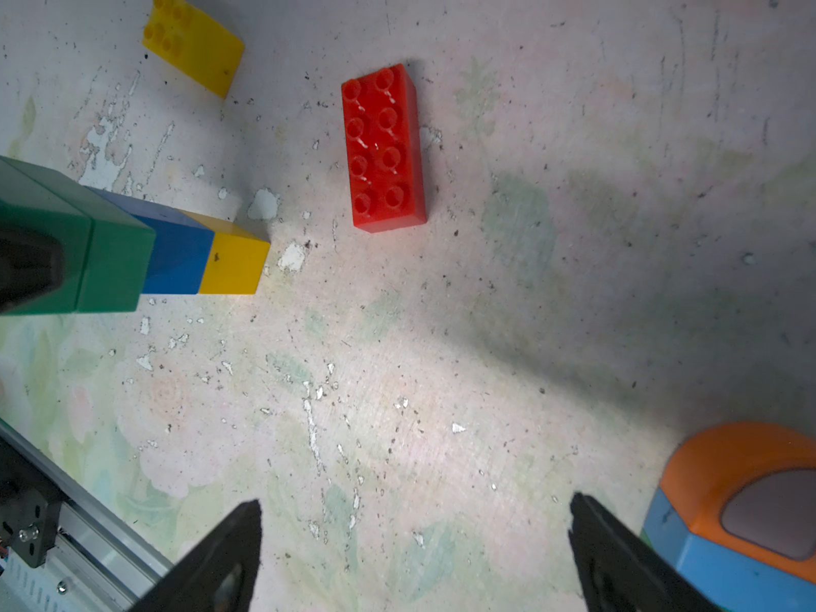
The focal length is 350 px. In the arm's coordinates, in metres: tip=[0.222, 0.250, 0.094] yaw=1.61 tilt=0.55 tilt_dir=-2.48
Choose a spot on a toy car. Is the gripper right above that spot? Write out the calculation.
Toy car: pixel (740, 455)
Spot straight below the gripper: (464, 421)
Offset right in the picture: about 0.099 m
Offset up in the picture: about 0.005 m (as if seen from straight overhead; perspective puts the point's pixel below the landing spot)
Picture right, in the arm's axes = (cos(yaw), sin(yaw)) = (cos(1.61), sin(1.61)) = (-0.039, 0.999)
Picture up, in the arm's axes = (-sin(yaw), cos(yaw)) = (-0.999, -0.039)
Move = offset right * picture right + offset up * picture up = 0.099 * (-0.039, 0.999) + 0.005 * (-0.999, -0.039) = (-0.009, 0.099) m
Goal = tip + move = (0.222, 0.250) + (-0.009, 0.099) = (0.213, 0.349) m
Length of the move = sqrt((-0.009)^2 + 0.099^2) = 0.099 m
Lined up (within 0.02 m)? 0.099 >= 0.02, so no
